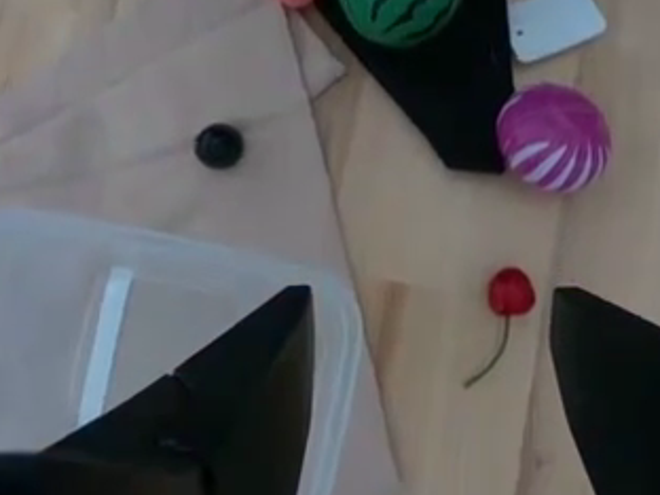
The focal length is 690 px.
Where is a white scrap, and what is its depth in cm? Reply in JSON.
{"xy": [559, 22], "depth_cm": 36.0}
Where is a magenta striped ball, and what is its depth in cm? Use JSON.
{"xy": [555, 138], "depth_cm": 30.9}
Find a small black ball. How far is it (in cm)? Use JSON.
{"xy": [218, 144], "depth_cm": 34.8}
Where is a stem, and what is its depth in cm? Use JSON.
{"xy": [504, 341], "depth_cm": 34.5}
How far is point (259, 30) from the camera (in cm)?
36.6
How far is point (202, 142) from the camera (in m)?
0.346
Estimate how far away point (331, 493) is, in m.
0.339
